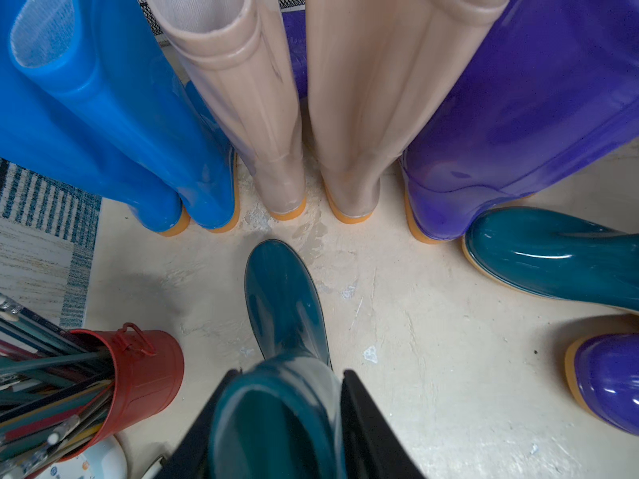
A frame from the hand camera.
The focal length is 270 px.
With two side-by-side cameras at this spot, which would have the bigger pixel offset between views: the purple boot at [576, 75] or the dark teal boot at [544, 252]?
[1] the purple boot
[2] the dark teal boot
1
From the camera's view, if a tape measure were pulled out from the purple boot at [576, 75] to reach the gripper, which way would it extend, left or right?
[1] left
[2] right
1
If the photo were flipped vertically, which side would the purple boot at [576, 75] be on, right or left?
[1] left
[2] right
2
